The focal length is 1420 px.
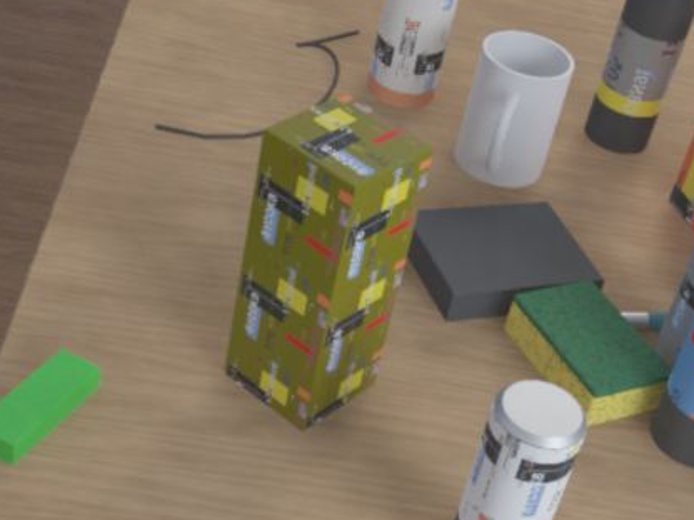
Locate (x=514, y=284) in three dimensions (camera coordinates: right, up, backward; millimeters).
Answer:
(123, -18, -1039)

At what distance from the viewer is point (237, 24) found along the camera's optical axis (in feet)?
4.363

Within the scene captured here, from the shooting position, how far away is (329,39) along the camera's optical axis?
133.2 cm

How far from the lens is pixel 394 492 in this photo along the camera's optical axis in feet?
2.916

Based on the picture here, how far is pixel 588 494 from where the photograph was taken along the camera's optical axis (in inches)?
36.12

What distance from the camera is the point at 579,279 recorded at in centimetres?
105.8

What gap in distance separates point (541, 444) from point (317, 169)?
202 mm

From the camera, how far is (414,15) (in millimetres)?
1210

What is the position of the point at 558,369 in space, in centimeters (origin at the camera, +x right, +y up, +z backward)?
(14.7, -7.6, -98.3)

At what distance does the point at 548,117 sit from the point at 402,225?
329 mm

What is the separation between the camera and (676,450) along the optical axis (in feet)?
3.126

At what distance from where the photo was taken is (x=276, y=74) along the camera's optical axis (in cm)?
127.0
